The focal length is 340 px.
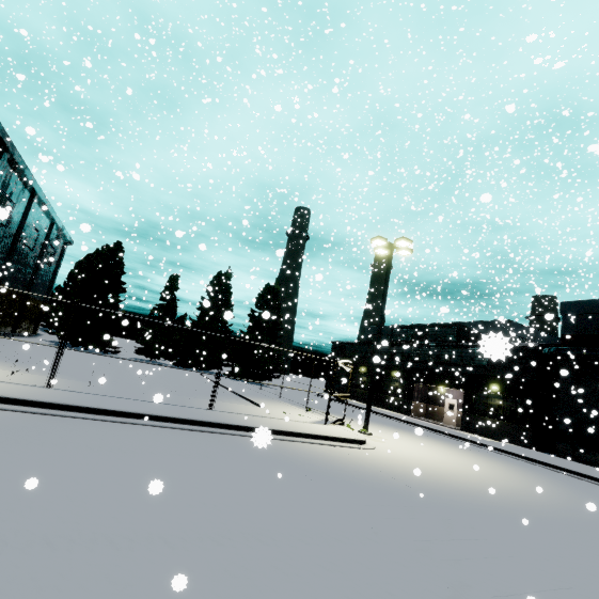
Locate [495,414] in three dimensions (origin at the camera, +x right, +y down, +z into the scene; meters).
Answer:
(15.88, 9.41, 27.95)

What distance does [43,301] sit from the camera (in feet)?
171

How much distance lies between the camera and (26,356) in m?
20.9

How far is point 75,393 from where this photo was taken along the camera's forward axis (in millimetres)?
11393

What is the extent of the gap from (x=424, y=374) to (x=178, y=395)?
26.7 m

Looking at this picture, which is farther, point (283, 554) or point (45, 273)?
point (45, 273)

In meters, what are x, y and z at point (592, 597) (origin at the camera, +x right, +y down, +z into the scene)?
(4.37, 4.47, 5.18)

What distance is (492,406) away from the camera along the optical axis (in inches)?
1123

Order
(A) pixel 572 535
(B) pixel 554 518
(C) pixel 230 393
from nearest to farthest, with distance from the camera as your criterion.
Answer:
(A) pixel 572 535
(B) pixel 554 518
(C) pixel 230 393

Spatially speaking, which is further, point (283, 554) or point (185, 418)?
point (185, 418)

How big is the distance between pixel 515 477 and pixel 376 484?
8532 mm

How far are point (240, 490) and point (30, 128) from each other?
24.7 ft

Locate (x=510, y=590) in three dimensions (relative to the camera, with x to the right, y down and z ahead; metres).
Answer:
(2.99, 4.14, 4.89)

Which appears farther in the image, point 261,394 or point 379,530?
point 261,394

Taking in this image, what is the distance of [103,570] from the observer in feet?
11.6

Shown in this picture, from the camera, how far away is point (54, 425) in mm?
8272

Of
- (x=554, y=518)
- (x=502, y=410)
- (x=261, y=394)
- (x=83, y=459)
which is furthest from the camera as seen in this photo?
(x=502, y=410)

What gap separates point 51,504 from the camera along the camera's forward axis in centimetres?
463

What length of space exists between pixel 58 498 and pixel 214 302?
3871 cm

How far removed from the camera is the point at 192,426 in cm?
1083

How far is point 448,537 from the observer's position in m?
6.32

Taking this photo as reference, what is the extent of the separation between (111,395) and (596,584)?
1355cm

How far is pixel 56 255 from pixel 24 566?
60718mm
